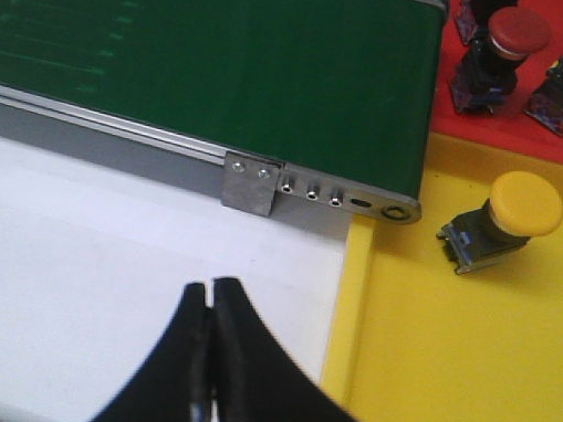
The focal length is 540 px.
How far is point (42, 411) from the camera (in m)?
0.313
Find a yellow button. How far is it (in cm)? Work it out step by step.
Position in the image: (524, 201)
Edges: (526, 172), (526, 235)
Size in pixels = 235 − 172 = 63 px
Actual size ≈ 3.6 cm
Distance from the camera = focal length × actual size ÷ size in pixels = 540 × 3.6 ÷ 63 = 30.9 cm
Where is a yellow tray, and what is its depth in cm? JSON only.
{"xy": [446, 361], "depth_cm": 32.7}
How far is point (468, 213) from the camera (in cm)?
33.4
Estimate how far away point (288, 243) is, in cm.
36.3
